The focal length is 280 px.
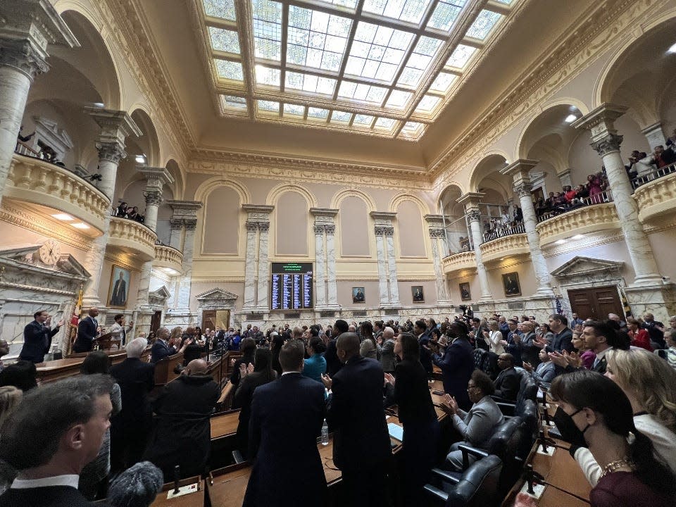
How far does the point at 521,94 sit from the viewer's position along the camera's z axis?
11234mm

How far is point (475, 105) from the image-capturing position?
1279 cm

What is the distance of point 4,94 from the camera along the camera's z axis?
4.70 metres

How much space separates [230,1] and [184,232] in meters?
8.89

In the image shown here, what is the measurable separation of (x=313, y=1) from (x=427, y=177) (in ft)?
35.8

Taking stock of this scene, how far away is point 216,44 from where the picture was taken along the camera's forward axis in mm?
10062

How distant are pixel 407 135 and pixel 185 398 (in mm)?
16085

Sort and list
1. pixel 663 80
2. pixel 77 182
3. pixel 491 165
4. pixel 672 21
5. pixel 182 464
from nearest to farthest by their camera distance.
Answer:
pixel 182 464 < pixel 77 182 < pixel 672 21 < pixel 663 80 < pixel 491 165

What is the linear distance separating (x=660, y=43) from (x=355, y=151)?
37.0 feet

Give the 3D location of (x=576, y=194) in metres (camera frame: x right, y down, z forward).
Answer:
(8.77, -2.16, 10.34)

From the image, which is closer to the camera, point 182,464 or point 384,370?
point 182,464

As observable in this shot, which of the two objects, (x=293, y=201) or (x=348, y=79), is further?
(x=293, y=201)

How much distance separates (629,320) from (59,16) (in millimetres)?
12196

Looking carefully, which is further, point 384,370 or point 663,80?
point 663,80

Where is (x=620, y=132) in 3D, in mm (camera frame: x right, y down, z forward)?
(10628, -4540, 10570)

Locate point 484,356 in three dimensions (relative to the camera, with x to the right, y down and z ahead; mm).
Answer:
(2335, 1641, 4473)

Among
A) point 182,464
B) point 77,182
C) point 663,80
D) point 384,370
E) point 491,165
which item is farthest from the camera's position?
point 491,165

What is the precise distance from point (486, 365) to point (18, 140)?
1127 centimetres

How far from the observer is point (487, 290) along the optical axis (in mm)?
12961

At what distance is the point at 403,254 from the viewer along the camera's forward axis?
15.7 meters

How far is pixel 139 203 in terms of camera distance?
1329 cm

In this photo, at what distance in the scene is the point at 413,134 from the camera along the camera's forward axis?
612 inches

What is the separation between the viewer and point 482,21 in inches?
383
